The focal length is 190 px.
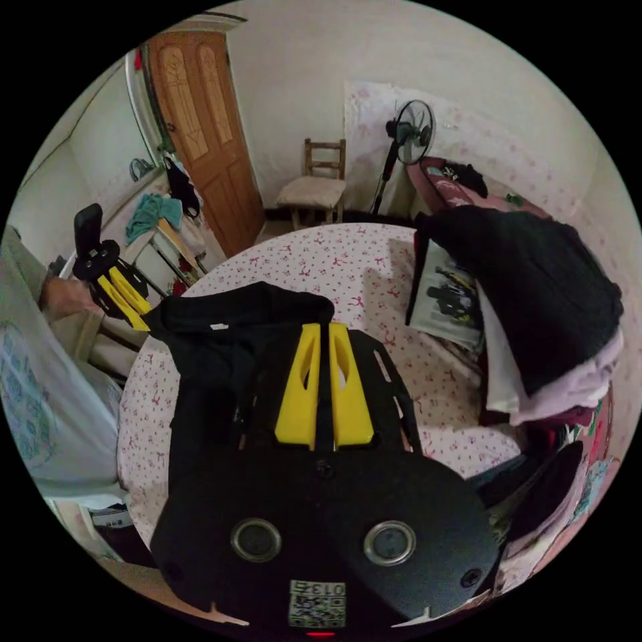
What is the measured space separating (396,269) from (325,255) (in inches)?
6.81

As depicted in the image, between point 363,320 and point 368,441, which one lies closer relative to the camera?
point 368,441

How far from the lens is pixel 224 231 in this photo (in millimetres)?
1163

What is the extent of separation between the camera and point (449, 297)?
270 millimetres

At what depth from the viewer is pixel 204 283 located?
40.4 cm

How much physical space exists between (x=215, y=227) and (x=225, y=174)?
42.9 centimetres

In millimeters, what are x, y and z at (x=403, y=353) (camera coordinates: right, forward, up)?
(150, 319, -52)

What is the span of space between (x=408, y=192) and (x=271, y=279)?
165.4 cm

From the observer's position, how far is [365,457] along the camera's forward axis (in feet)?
0.154

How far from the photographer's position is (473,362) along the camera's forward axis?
0.301 metres

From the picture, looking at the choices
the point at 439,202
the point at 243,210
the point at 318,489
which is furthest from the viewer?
the point at 243,210

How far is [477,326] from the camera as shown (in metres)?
0.258

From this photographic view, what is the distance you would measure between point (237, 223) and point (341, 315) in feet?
4.736

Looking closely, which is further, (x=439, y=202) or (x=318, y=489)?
(x=439, y=202)

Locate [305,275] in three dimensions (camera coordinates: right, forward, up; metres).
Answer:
(-0.037, 0.405, 0.110)

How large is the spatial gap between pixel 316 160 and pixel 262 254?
1390 millimetres

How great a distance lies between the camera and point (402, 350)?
0.322 meters

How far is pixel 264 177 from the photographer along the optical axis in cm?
138.8

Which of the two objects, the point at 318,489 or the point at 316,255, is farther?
the point at 316,255

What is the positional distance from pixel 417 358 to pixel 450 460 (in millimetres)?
200

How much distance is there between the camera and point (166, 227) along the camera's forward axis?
1.688 ft

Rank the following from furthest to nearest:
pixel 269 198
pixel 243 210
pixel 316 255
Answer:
pixel 269 198
pixel 243 210
pixel 316 255

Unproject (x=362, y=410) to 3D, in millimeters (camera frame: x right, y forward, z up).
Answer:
(16, 67, -33)
